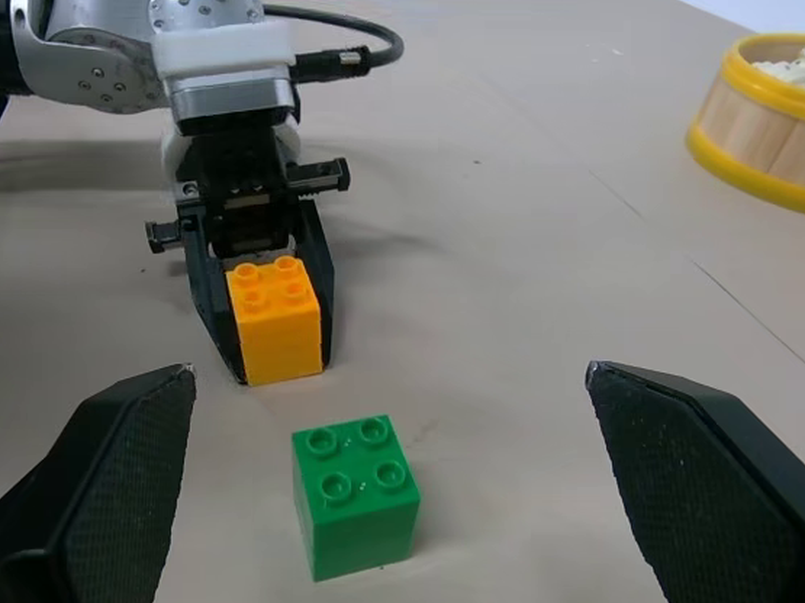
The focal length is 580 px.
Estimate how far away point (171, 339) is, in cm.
24.5
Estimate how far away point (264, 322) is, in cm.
20.7
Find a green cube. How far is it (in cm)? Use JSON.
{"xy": [356, 493], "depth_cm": 15.9}
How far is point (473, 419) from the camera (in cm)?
21.8
